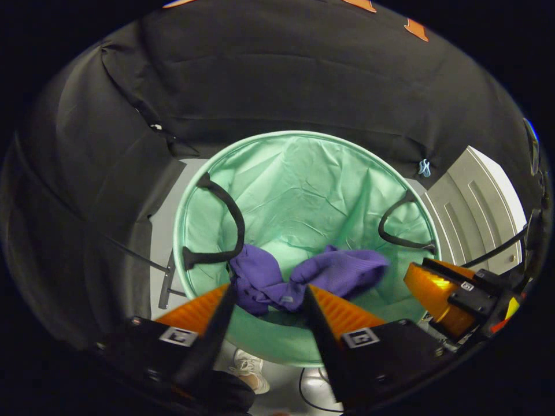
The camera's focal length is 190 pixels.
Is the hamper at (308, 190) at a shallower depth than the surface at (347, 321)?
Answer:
no
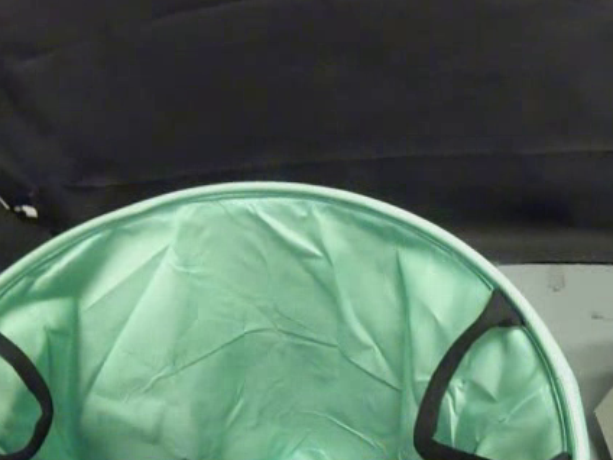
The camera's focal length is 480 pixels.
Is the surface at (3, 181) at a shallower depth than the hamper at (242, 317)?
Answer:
no
